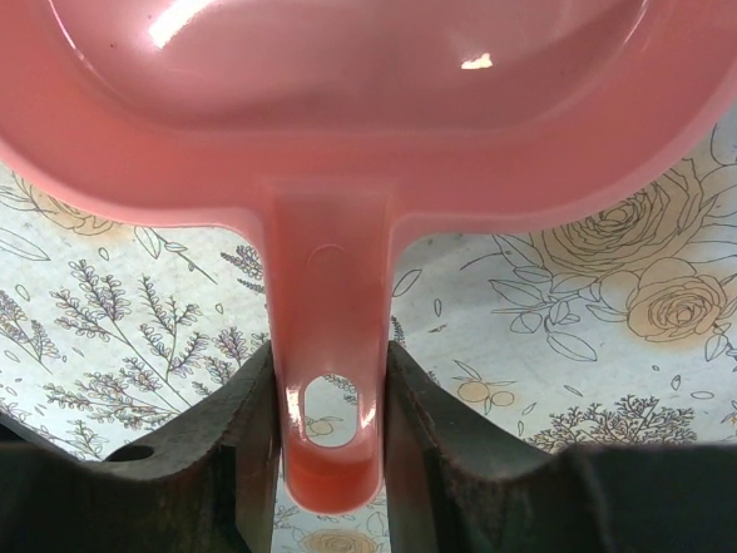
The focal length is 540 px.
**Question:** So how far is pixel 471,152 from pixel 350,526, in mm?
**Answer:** 207 mm.

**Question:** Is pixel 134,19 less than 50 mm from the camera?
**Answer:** No.

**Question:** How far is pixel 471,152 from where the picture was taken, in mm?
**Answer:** 121 mm.

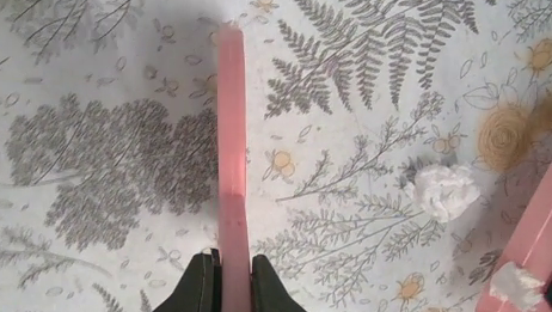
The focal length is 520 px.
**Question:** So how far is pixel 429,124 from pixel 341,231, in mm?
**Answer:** 87 mm.

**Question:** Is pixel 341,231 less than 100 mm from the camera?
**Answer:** No.

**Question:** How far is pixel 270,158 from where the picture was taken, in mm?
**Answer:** 308 mm.

